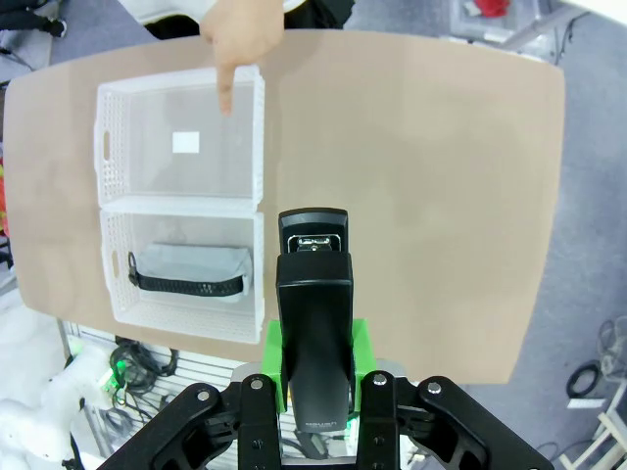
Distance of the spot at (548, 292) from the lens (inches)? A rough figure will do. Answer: Its depth is about 56 inches.
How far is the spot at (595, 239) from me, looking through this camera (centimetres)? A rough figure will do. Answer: Around 133 centimetres.
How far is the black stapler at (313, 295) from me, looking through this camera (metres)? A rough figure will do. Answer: Looks like 0.11 metres.
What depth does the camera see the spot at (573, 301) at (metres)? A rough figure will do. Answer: Depth: 1.41 metres.
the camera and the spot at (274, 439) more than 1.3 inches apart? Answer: yes
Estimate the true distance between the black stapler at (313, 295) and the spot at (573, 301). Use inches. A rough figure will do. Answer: Roughly 72 inches in a straight line.
